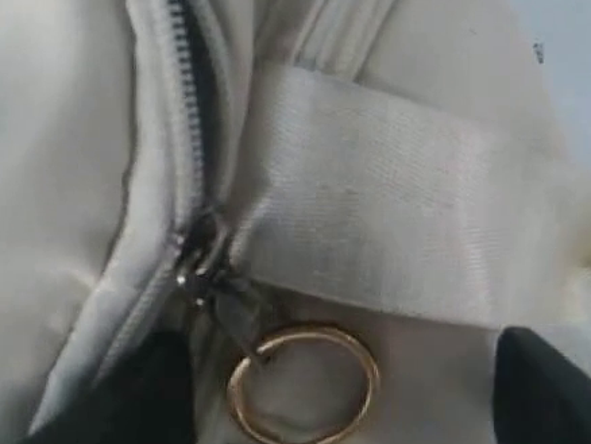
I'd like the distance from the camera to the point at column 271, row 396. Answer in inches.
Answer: 4.7 inches
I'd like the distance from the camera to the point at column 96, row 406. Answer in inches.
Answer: 3.5 inches
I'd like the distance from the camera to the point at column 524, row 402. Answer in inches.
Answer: 4.0 inches
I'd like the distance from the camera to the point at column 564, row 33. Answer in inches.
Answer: 8.3 inches
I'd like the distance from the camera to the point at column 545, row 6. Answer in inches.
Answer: 8.2 inches
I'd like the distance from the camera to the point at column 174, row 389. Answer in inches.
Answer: 4.2 inches
